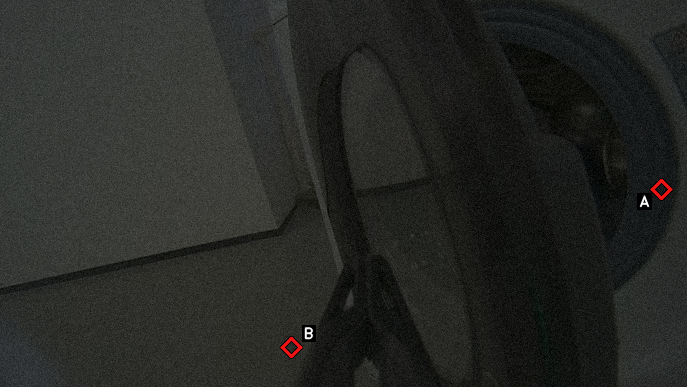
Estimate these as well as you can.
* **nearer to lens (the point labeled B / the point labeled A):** point labeled A
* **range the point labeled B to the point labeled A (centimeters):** 75.4
